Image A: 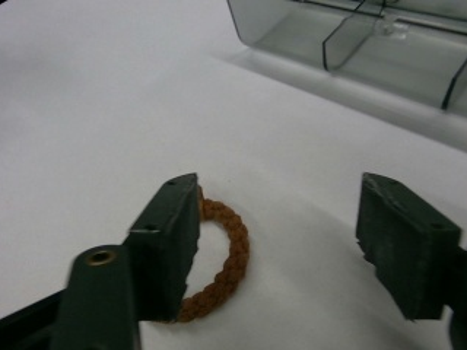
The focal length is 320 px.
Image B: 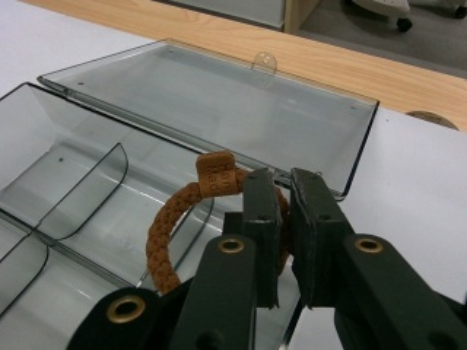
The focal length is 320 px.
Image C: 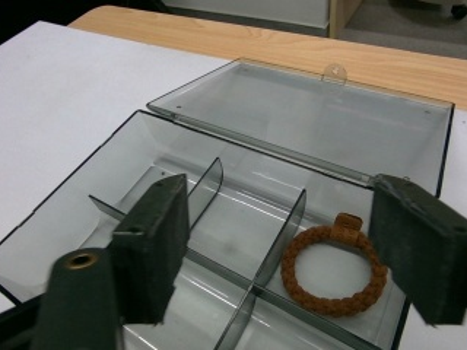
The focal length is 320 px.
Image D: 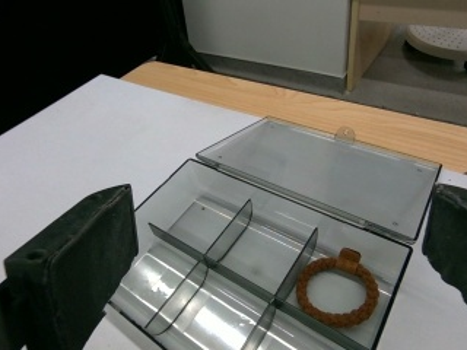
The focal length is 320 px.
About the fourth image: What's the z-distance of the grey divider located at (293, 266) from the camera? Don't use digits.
Twenty-one centimetres.

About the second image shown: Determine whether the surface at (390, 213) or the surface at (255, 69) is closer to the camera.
The surface at (390, 213).

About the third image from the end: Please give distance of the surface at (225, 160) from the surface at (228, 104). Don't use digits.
Thirteen centimetres.

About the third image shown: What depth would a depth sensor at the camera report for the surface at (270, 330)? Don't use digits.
Sixteen centimetres.

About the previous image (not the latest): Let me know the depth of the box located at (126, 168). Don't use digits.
Twenty-two centimetres.

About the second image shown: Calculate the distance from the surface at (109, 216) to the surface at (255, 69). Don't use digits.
Fifteen centimetres.

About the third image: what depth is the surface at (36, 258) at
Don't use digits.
Eighteen centimetres.

